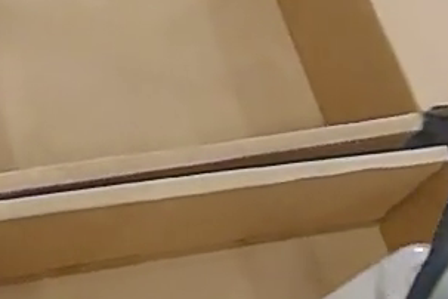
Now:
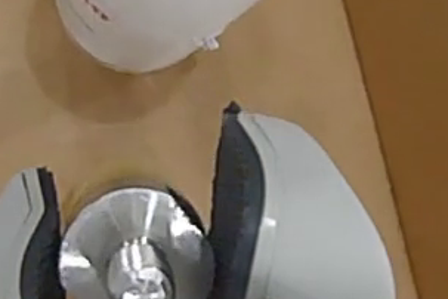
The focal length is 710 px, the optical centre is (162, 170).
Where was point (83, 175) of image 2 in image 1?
out of view
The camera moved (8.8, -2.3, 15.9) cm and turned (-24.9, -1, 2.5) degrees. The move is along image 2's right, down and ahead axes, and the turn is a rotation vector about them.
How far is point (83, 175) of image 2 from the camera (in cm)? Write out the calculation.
Match in image 1: out of view, so can't triangulate
Estimated depth ~ 17.1 cm
